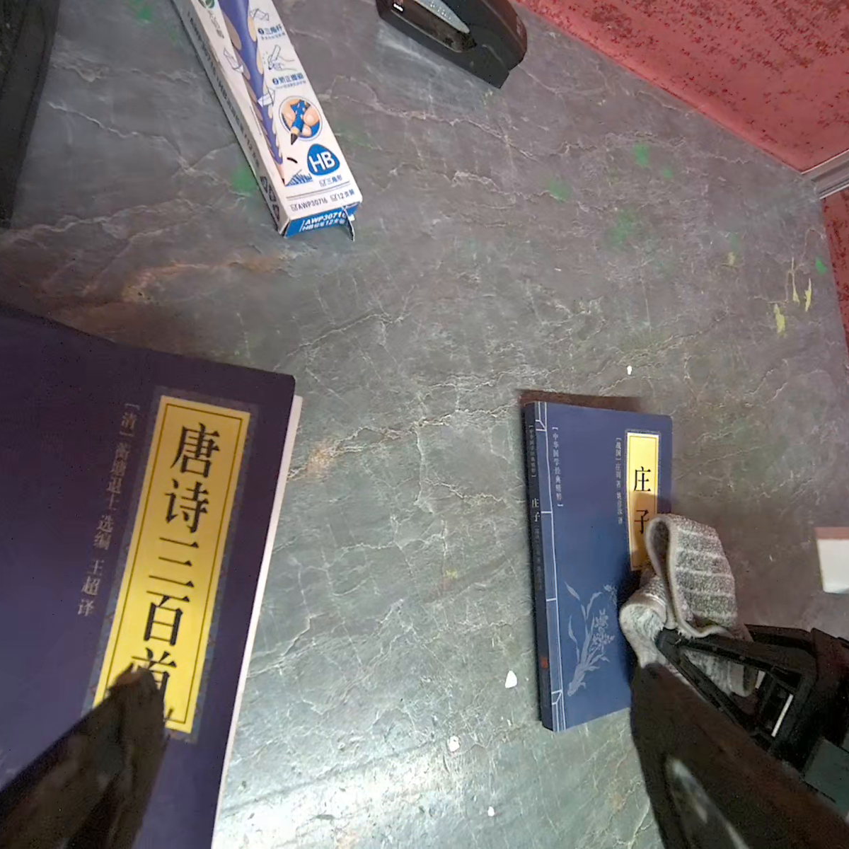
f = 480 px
Prompt: Which object has the larger distance to the gripper's fingertips, the black stapler or the grey looped cloth located at (683,596)?
a. the grey looped cloth
b. the black stapler
Response: b. the black stapler

Prompt: Assuming the black stapler stays put, should the larger dark blue book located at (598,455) be carried down or up in the picture to reach it?
a. down
b. up
Response: b. up

Prompt: Is the larger dark blue book to the right of the fingers?
a. Yes
b. No
Response: a. Yes

